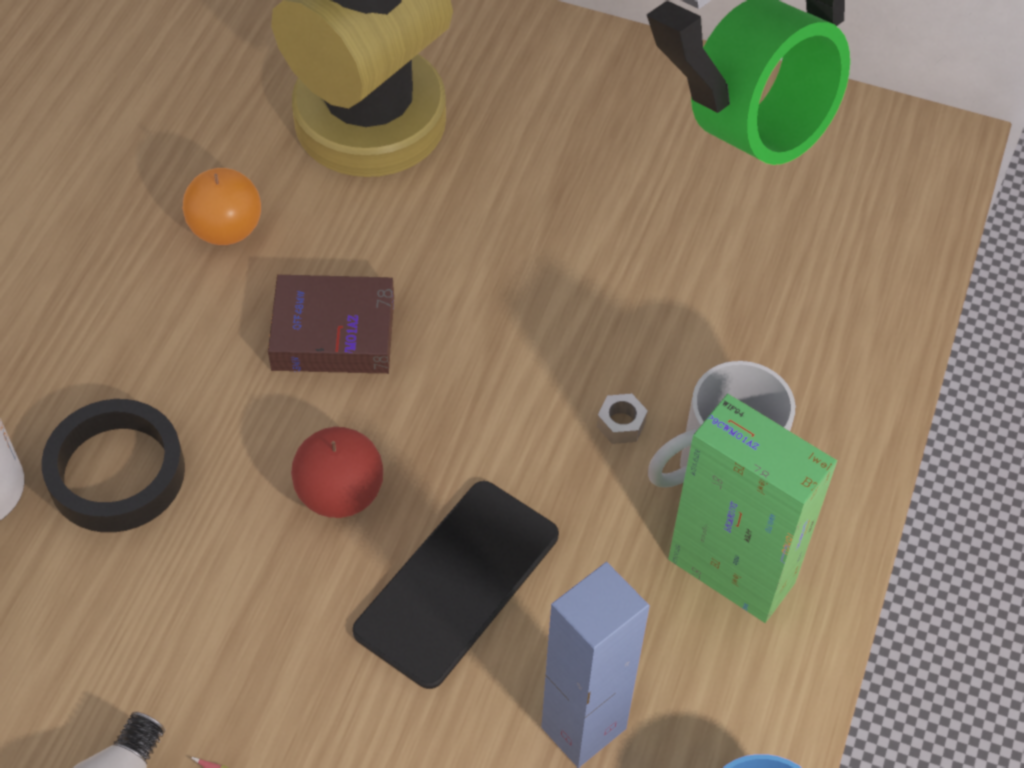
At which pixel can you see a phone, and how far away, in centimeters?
(455, 584), 117.9 centimeters

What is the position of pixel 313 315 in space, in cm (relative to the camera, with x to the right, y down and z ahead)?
(-15.0, -5.2, 128.1)

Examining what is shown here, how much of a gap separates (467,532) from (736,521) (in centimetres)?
20.5

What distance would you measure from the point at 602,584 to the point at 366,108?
1.752 feet

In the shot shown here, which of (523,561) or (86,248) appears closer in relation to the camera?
(523,561)

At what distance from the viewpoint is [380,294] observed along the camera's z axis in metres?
1.293

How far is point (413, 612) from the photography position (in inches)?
45.92

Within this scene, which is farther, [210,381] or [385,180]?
[385,180]

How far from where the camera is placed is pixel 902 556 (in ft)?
7.454

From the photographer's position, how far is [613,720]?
109.3 centimetres

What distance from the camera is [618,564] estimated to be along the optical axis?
1.199 meters

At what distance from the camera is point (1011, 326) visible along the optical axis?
248.6 centimetres

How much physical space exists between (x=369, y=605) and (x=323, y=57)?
0.427 meters

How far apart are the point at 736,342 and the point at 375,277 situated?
0.929 feet

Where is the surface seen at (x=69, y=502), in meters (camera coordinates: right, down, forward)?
(-0.312, 0.084, 1.192)

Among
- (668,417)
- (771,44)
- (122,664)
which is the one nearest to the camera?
(771,44)

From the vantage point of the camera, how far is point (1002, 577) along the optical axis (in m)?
2.257

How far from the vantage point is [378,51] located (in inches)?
50.60
